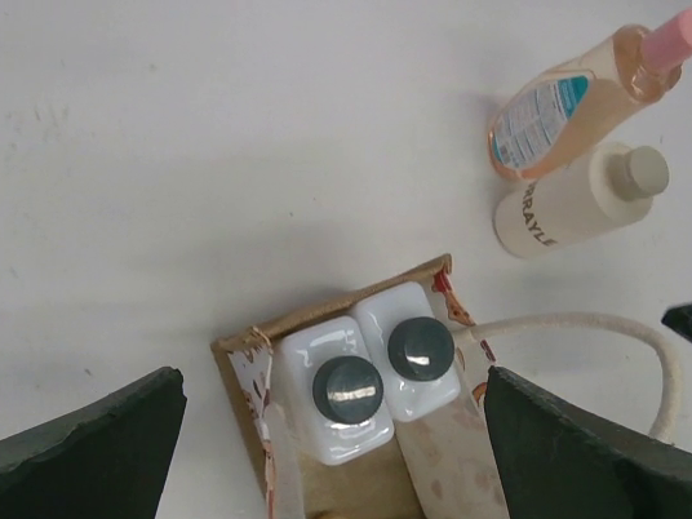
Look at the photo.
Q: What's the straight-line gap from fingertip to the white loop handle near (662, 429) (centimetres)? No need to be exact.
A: Something like 20 cm.
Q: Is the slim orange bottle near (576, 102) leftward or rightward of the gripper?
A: Right, as far as I can tell.
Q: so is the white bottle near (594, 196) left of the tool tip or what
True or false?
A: False.
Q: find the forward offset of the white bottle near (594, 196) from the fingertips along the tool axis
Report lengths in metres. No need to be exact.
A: That'd be 0.25 m.
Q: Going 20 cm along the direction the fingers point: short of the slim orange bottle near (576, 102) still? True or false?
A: True.
